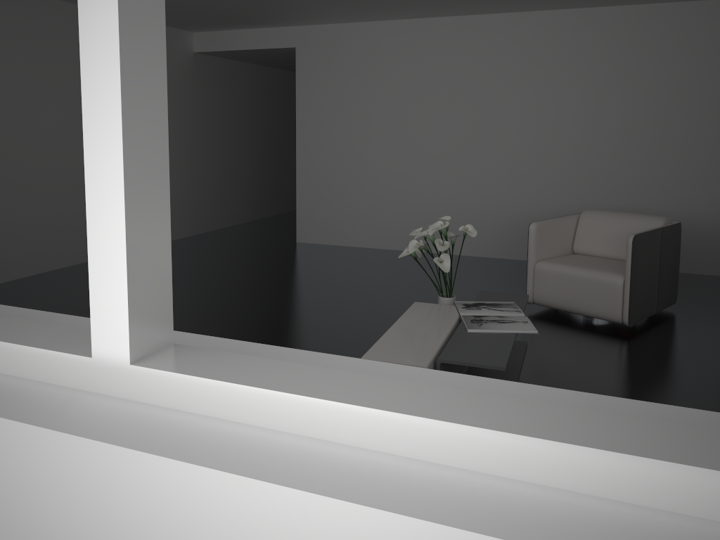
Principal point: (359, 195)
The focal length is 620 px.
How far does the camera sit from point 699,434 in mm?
782

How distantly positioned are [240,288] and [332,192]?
7.24 ft

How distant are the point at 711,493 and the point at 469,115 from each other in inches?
232

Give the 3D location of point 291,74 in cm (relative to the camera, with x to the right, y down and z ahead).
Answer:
(-110, -194, 996)

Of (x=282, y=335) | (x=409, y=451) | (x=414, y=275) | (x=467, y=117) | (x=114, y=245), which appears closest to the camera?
(x=409, y=451)

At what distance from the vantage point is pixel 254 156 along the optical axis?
903cm

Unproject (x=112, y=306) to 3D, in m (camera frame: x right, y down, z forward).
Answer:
(-0.40, 0.18, 1.01)

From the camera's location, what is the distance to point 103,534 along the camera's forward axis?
1.50 meters

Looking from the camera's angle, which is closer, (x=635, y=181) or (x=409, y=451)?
(x=409, y=451)

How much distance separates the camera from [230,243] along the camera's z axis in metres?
7.21

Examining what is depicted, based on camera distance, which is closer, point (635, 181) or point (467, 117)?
point (635, 181)

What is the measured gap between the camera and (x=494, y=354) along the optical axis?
279 cm

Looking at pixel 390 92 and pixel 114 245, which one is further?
pixel 390 92

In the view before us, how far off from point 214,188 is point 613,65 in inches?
197

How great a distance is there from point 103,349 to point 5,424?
0.82 metres

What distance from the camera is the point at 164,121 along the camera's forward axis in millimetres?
1058

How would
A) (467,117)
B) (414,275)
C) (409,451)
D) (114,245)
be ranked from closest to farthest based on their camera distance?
(409,451) → (114,245) → (414,275) → (467,117)

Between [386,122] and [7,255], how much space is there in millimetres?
3856

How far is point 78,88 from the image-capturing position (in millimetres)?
5972

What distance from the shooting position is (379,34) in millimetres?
6712

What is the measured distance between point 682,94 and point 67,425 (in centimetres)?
600

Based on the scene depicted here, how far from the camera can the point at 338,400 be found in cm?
88

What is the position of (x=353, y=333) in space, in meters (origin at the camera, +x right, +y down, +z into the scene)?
(-0.04, 0.90, 4.03)
